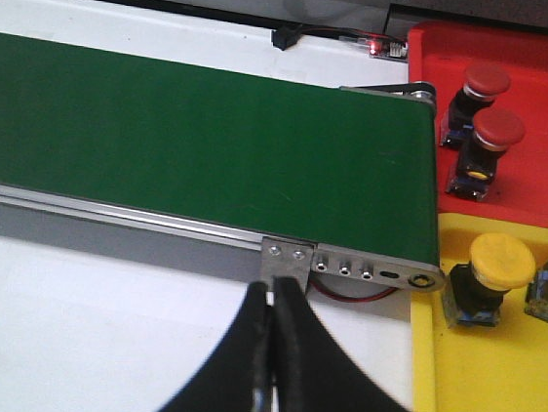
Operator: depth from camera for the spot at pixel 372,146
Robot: 35.2 cm
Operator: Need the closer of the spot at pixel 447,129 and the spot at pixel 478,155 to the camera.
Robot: The spot at pixel 478,155
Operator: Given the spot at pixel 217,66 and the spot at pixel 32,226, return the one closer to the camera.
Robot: The spot at pixel 32,226
